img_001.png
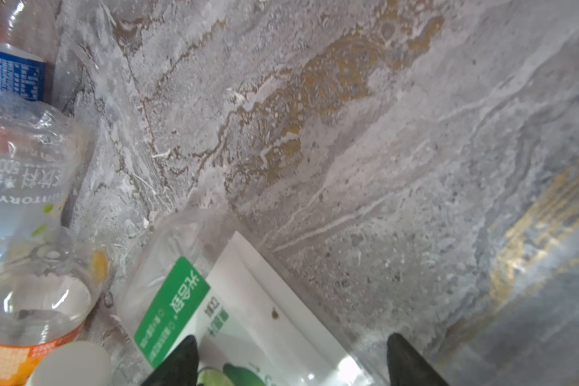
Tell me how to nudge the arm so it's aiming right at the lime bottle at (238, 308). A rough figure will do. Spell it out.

Left by seventeen millimetres and up by nineteen millimetres.

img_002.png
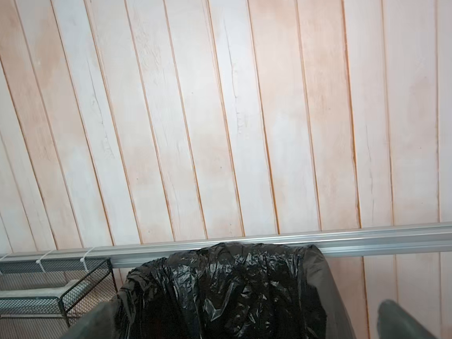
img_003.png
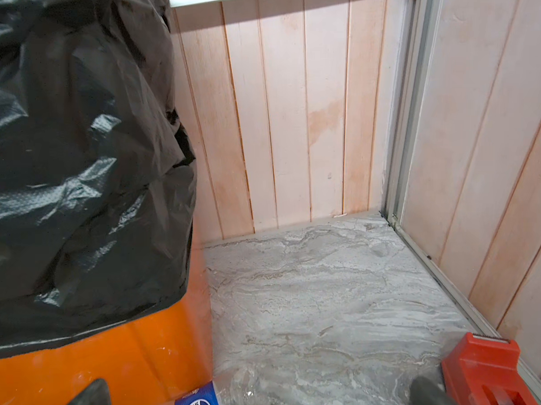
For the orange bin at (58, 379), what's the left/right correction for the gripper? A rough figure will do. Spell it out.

Left by one hundred seventy-seven millimetres.

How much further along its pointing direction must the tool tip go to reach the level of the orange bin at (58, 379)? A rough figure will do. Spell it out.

One hundred twenty-three millimetres.

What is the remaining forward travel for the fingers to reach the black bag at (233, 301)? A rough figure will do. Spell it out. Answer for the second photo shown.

Two hundred sixteen millimetres.

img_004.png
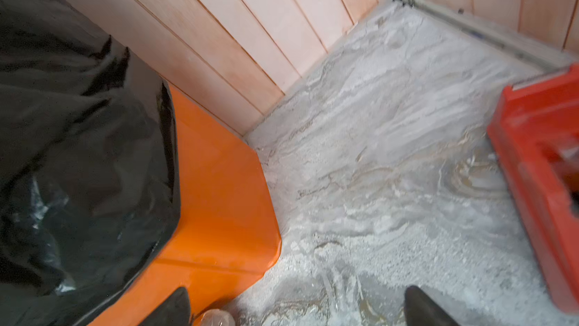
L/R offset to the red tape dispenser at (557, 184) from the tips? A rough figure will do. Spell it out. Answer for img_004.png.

Right by one hundred sixty-six millimetres.

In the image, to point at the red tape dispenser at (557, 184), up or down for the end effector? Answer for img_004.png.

Up.

